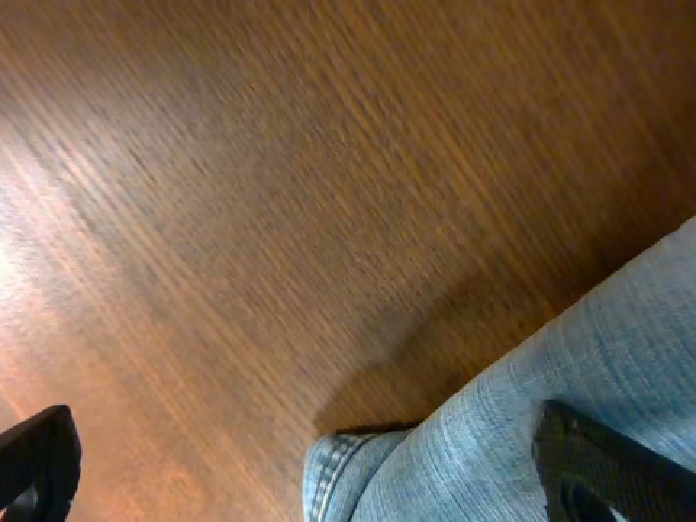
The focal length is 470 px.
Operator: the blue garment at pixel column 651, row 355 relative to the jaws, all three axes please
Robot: Head 2.5 inches to the right, 0.7 inches up and 0.0 inches back.
